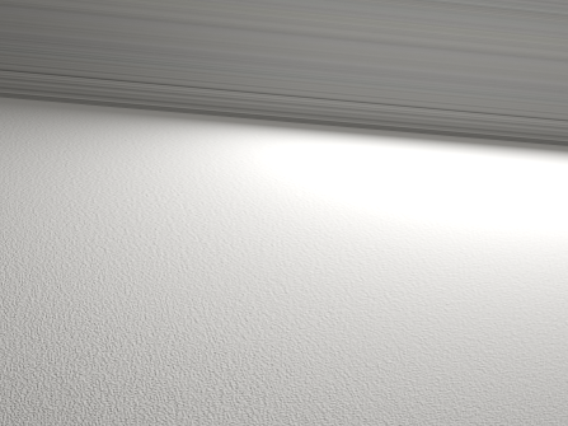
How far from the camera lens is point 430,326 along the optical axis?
2.42 m

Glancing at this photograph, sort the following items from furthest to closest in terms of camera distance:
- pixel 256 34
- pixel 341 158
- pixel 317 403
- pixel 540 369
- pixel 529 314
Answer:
1. pixel 256 34
2. pixel 341 158
3. pixel 529 314
4. pixel 540 369
5. pixel 317 403

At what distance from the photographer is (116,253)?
2522mm

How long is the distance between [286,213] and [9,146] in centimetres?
83

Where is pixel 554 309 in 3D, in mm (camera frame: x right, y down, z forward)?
(589, 202, 2632)

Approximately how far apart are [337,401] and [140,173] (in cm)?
128

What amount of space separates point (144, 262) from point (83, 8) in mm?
1490

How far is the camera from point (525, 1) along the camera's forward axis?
13.4 ft

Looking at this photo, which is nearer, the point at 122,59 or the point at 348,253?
the point at 348,253

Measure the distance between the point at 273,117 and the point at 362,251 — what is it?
4.21 ft

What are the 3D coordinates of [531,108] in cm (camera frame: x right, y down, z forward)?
(90, -39, 422)

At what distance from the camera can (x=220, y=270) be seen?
99.6 inches

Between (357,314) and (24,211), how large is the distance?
0.84 metres

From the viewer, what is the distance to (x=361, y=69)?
13.2 feet

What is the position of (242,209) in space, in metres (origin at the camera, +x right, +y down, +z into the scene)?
(-0.11, -0.01, 2.97)

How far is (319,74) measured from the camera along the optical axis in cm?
398

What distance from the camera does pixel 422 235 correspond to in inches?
118

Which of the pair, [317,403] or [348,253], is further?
[348,253]

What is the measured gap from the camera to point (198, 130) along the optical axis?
371 cm

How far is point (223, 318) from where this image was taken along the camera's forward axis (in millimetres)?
2283

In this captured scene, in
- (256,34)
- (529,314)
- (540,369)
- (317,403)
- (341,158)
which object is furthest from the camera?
(256,34)

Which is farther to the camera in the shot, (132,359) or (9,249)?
(9,249)

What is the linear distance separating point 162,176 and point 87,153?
10.4 inches
